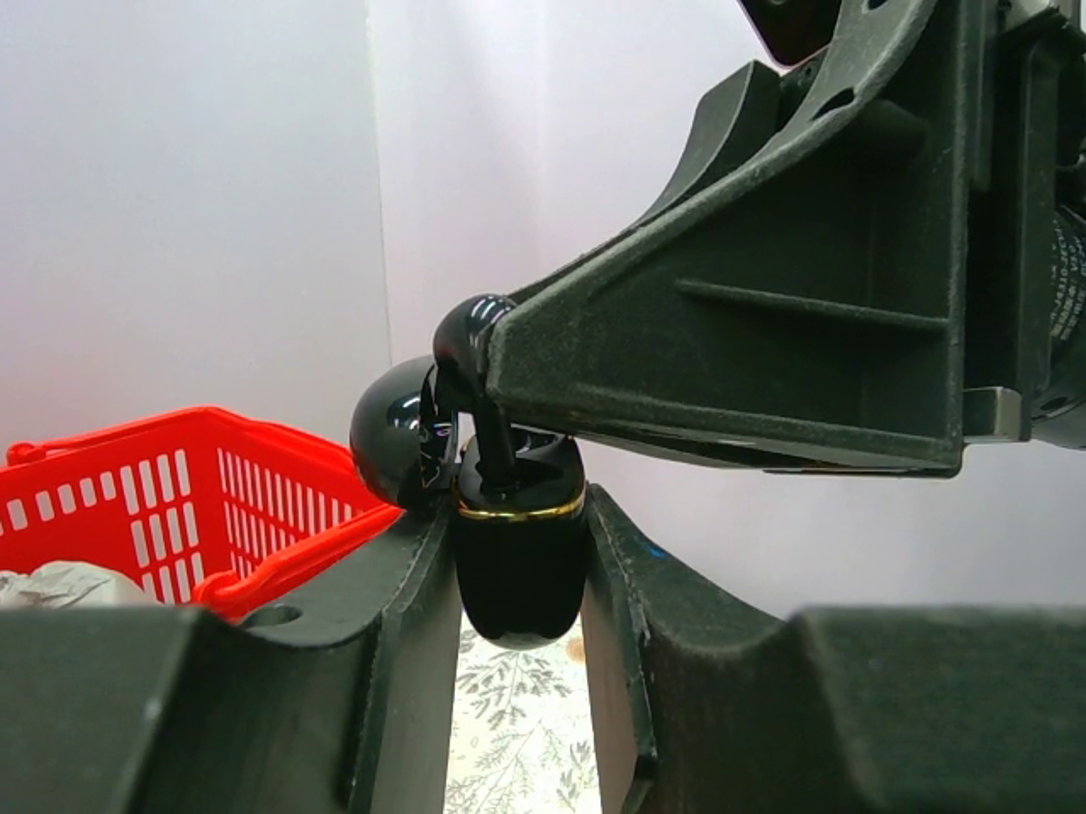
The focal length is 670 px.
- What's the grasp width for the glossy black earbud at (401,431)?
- 0.8 in
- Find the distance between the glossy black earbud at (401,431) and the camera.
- 4.5 in
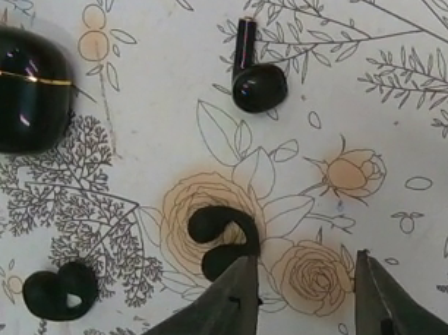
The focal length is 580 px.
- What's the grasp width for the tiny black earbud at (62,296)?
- 0.7 in
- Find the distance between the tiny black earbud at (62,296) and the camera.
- 8.7 in
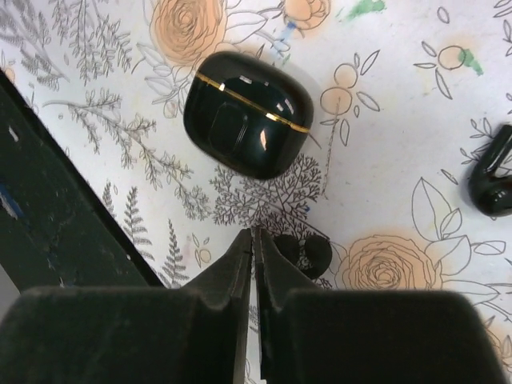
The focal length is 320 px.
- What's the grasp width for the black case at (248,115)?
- 2.0 in
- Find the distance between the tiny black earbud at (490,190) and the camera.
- 4.1 in
